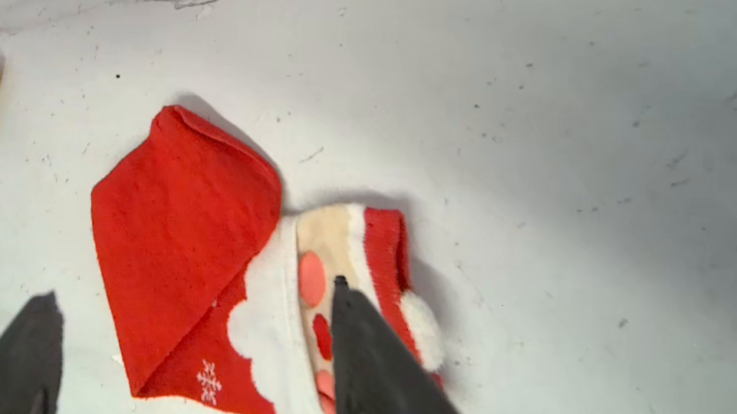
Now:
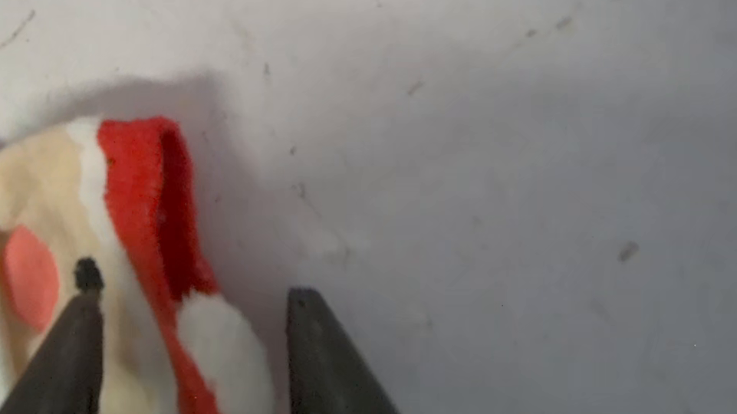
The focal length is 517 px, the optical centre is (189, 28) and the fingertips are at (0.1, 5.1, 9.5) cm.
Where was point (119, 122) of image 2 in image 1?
[375, 208]
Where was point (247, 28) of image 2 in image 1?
[437, 179]
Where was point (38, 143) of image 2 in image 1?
[330, 211]
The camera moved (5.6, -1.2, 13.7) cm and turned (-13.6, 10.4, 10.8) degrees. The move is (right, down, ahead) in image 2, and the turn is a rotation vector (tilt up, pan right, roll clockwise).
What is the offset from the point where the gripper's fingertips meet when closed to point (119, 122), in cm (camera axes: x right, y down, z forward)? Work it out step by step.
In image 1: (375, 208)
Lens distortion: small
Corrected for the turn = (375, 208) rotated by (13.6, -10.4, -10.8) degrees = (285, 48)
Parallax in x = 285 - 119 = 166 px
Pixels from centre = 285 - 189 = 96 px
Depth = (focal length · move right - pixels from centre · move ahead) / parallax = (517 · 5.6 - 96 · 13.7) / 166 = (2895.2 - 1315.2) / 166 = 1580 / 166 = 9.5 cm
Right of the camera = (x - centre x) · depth / focal length = (119 - 189) · 9.5 / 517 = -1.3 cm
Down from the camera = (y - centre y) · depth / focal length = (122 - 28) · 9.5 / 517 = 1.7 cm
Offset = (right, down, depth) - fingertips = (-1.3, 1.7, 9.5) - (0.1, 5.1, 9.5) = (-1.4, -3.4, 0.0) cm
If I closed now, would that point be between the fingertips? no
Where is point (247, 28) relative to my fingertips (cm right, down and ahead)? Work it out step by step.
In image 1: (437, 179)
Lens distortion: small
Corrected for the turn = (437, 179) rotated by (13.6, -10.4, -10.8) degrees = (335, 11)
Parallax in x = 335 - 247 = 88 px
Pixels from centre = 335 - 189 = 146 px
Depth = (focal length · move right - pixels from centre · move ahead) / parallax = (517 · 5.6 - 146 · 13.7) / 88 = (2895.2 - 2000.2) / 88 = 895 / 88 = 10.2 cm
Right of the camera = (x - centre x) · depth / focal length = (247 - 189) · 10.2 / 517 = 1.1 cm
Down from the camera = (y - centre y) · depth / focal length = (28 - 28) · 10.2 / 517 = 0.0 cm
Offset = (right, down, depth) - fingertips = (1.1, 0.0, 10.2) - (0.1, 5.1, 9.5) = (1.0, -5.1, 0.7) cm
If I closed now, would that point be between the fingertips? no
